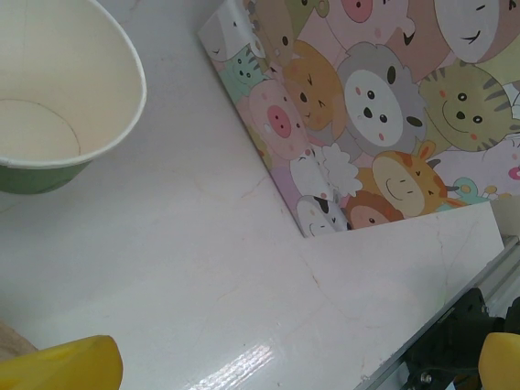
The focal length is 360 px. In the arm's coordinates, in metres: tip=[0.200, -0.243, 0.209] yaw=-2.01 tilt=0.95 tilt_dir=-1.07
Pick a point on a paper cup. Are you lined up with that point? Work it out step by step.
Paper cup: at (74, 86)
Going straight down, the gripper lands at: (118, 333)
Error right in the image: about -0.051 m
Error up in the image: about 0.141 m
Image right, in the arm's axes = (cos(yaw), sin(yaw)) = (cos(-2.01), sin(-2.01)) = (-0.425, -0.905)
Image up, in the arm's axes = (-sin(yaw), cos(yaw)) = (0.905, -0.425)
Move = error right * image right + error up * image up = -0.051 * (-0.425, -0.905) + 0.141 * (0.905, -0.425) = (0.149, -0.014) m
Target = tip + move = (0.200, -0.243) + (0.149, -0.014) = (0.349, -0.257) m
Length of the move = sqrt(0.149^2 + (-0.014)^2) = 0.150 m
Lined up (within 0.02 m)? 0.150 >= 0.02, so no
